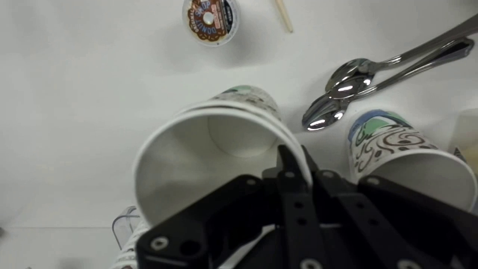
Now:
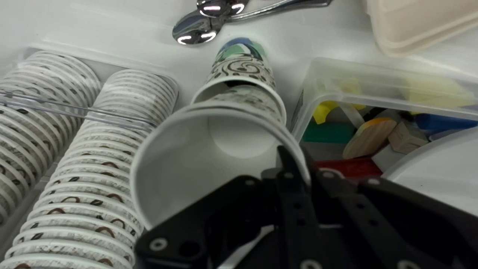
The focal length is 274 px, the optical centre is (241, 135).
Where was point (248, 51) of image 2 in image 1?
[392, 122]
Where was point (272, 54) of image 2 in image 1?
[410, 119]
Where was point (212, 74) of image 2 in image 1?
[366, 153]
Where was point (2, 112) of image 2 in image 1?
hidden
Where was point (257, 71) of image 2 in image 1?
[421, 140]
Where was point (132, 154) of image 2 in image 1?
hidden
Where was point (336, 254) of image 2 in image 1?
on the gripper
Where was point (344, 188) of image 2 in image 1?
on the gripper
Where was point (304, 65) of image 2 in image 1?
[450, 122]
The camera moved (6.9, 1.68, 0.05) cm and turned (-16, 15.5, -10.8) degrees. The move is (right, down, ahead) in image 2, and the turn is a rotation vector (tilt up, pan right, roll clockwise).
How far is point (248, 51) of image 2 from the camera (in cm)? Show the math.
In image 1: (392, 122)
Lens distortion: small
Corrected for the turn = (392, 122) rotated by (16, -15.5, 10.8) degrees = (317, 68)
Parallax in x = 317 - 248 = 69 px
Pixels from centre = 317 - 241 = 76 px
Depth = (focal length * move right - pixels from centre * move ahead) / parallax = (274 * 6.9 - 76 * 0.05) / 69 = (1890.6 - 3.8) / 69 = 1886.8 / 69 = 27.3 cm
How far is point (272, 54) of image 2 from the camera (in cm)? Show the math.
In image 1: (410, 119)
Lens distortion: small
Corrected for the turn = (410, 119) rotated by (16, -15.5, 10.8) degrees = (332, 69)
Parallax in x = 332 - 272 = 60 px
Pixels from centre = 332 - 241 = 91 px
Depth = (focal length * move right - pixels from centre * move ahead) / parallax = (274 * 6.9 - 91 * 0.05) / 60 = (1890.6 - 4.55) / 60 = 1886.05 / 60 = 31.4 cm
